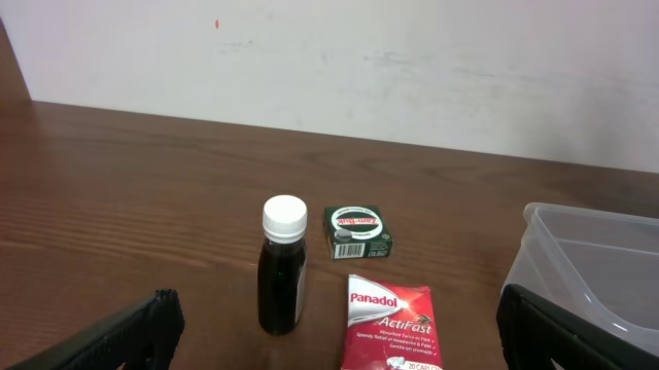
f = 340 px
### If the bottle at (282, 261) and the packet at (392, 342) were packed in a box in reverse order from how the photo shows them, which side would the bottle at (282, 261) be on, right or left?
right

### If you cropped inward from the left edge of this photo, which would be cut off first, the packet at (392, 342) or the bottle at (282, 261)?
the bottle

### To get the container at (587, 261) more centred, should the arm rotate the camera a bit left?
no

